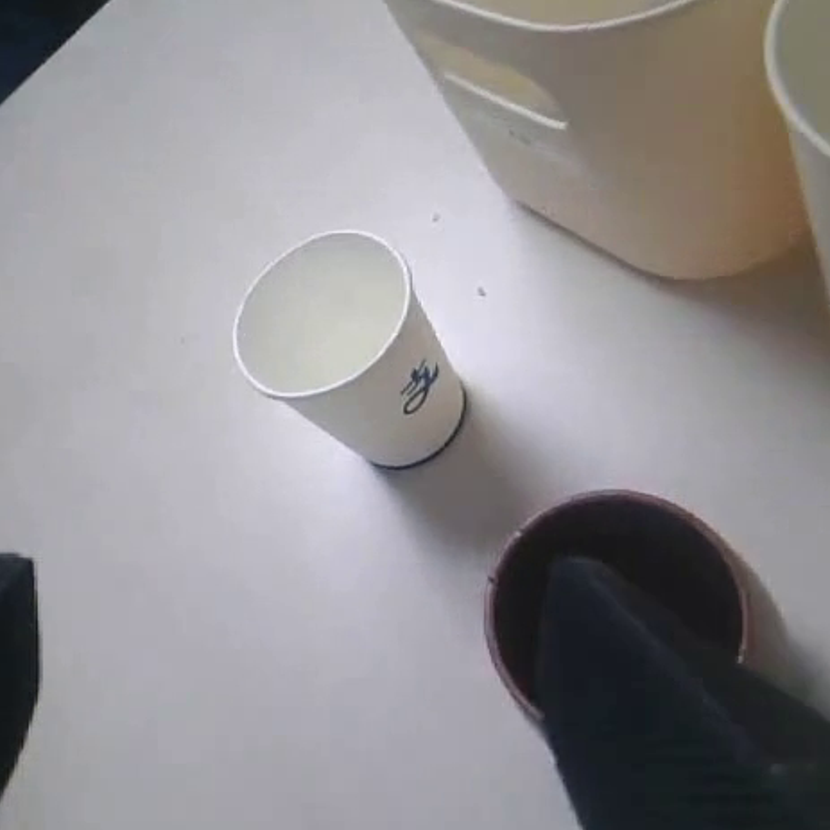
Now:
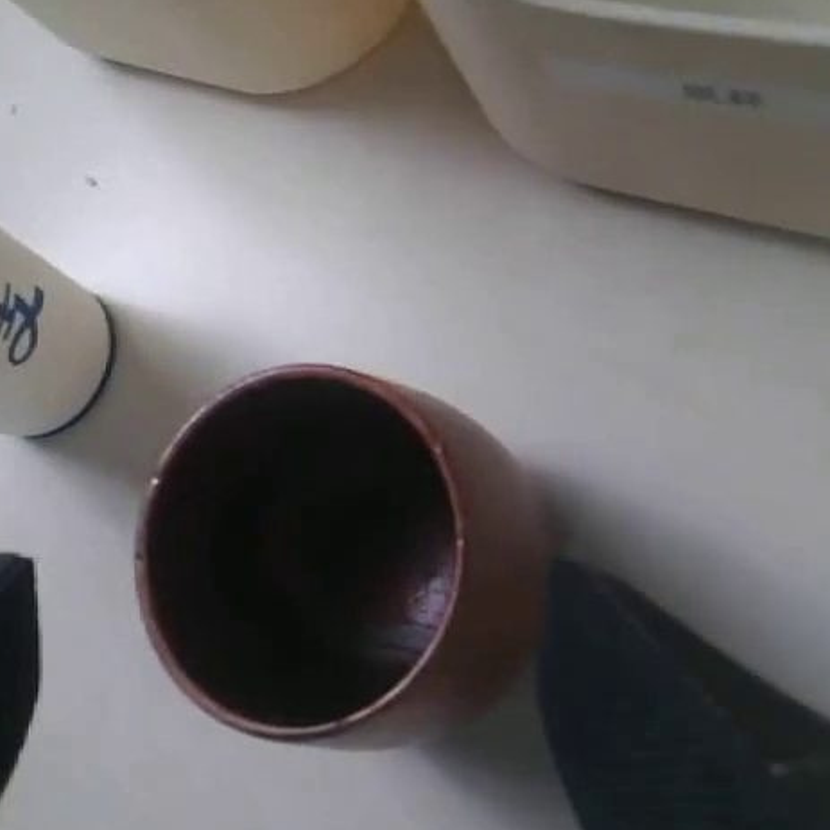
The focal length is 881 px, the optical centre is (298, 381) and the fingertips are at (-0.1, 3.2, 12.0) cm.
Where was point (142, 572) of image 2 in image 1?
[490, 592]
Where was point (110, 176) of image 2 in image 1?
[497, 292]
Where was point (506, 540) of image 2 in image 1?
[765, 667]
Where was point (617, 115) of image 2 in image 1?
out of view
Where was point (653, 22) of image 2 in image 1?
out of view
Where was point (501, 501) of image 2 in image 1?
[768, 643]
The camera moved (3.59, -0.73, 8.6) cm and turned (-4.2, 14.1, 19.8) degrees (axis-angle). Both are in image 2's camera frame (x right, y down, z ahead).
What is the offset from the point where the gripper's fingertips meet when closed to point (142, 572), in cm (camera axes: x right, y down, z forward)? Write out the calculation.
In image 1: (490, 592)
Lens distortion: small
With the camera's turn undone = (490, 592) rotated by (4.2, -14.1, -19.8) degrees = (320, 483)
Disparity in x = 320 − 142 = 178 px
Pixels from centre = 320 − 298 = 22 px
Depth = (focal length × move right − pixels from centre × move ahead) ÷ disparity = (881 × 3.59 − 22 × 8.6) ÷ 178 = (3162.79 − 189.2) ÷ 178 = 2973.59 ÷ 178 = 16.7 cm
Right of the camera = (x − centre x) × depth ÷ focal length = (142 − 298) × 16.7 ÷ 881 = -3.0 cm
Down from the camera = (y − centre y) × depth ÷ focal length = (572 − 381) × 16.7 ÷ 881 = 3.6 cm
Offset = (right, down, depth) − fingertips = (-3.0, 3.6, 16.7) − (-0.1, 3.2, 12.0) = (-2.9, 0.4, 4.7) cm
Would the fingertips close on that exact spot? no
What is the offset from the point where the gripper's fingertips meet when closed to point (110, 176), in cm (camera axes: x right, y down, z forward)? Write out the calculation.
In image 1: (497, 292)
Lens distortion: small
With the camera's turn undone = (497, 292) rotated by (4.2, -14.1, -19.8) degrees = (230, 205)
Disparity in x = 230 − 110 = 120 px
Pixels from centre = 230 − 298 = -68 px
Depth = (focal length × move right − pixels from centre × move ahead) ÷ disparity = (881 × 3.59 − (-68) × 8.6) ÷ 120 = (3162.79 − (-584.8)) ÷ 120 = 3747.59 ÷ 120 = 31.2 cm
Right of the camera = (x − centre x) × depth ÷ focal length = (110 − 298) × 31.2 ÷ 881 = -6.7 cm
Down from the camera = (y − centre y) × depth ÷ focal length = (176 − 381) × 31.2 ÷ 881 = -7.3 cm
Offset = (right, down, depth) − fingertips = (-6.7, -7.3, 31.2) − (-0.1, 3.2, 12.0) = (-6.6, -10.5, 19.2) cm
Would the fingertips close on that exact spot? no
